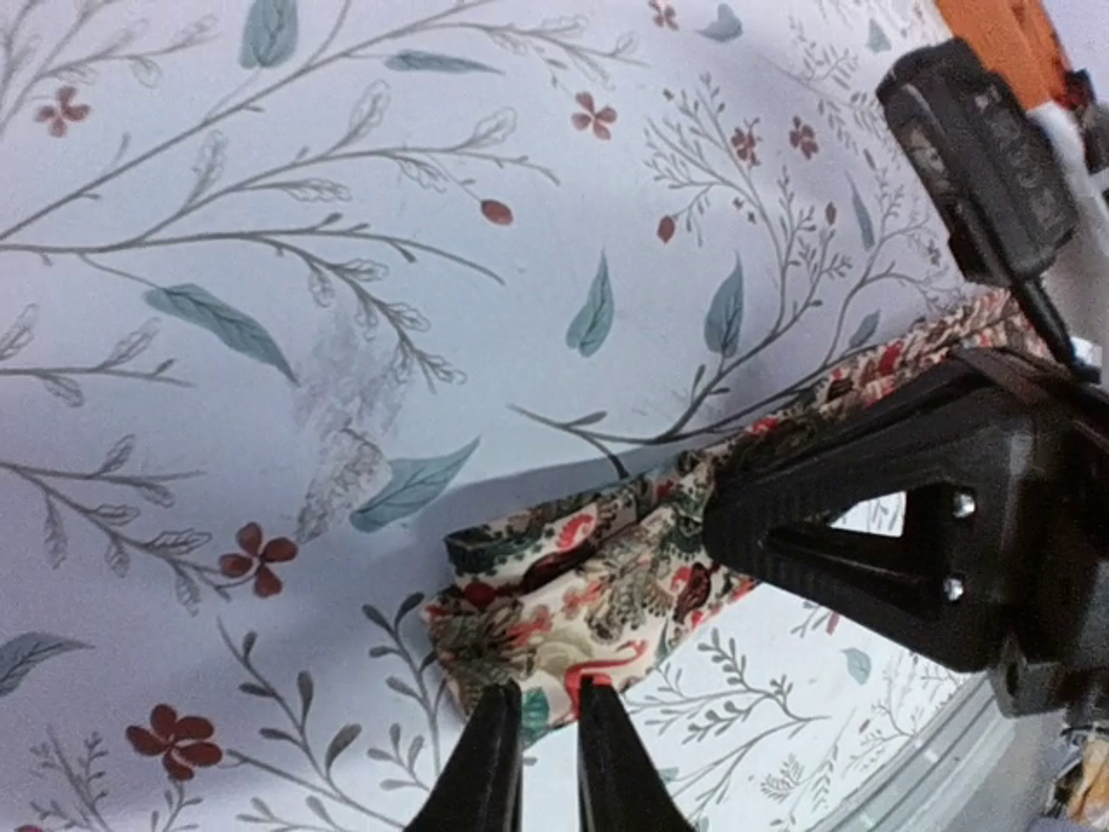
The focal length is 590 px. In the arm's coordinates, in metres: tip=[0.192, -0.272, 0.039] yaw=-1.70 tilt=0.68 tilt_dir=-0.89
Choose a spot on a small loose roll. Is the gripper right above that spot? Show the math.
Small loose roll: at (572, 598)
Where the gripper would land: (508, 672)
Gap right in the image ≈ 0.012 m
Gap up in the image ≈ 0.015 m
Image right, in the arm's axes = (cos(yaw), sin(yaw)) = (cos(-1.70), sin(-1.70)) = (-0.129, -0.992)
Image up, in the arm's axes = (-sin(yaw), cos(yaw)) = (0.992, -0.129)
Move = gap right × image right + gap up × image up = 0.012 × (-0.129, -0.992) + 0.015 × (0.992, -0.129) = (0.013, -0.014) m
New position = tip + move = (0.192, -0.272) + (0.013, -0.014) = (0.205, -0.286) m
Length of the move = √(0.013² + (-0.014)²) = 0.019 m
Lined up (within 0.02 m)? 0.019 < 0.02, so yes
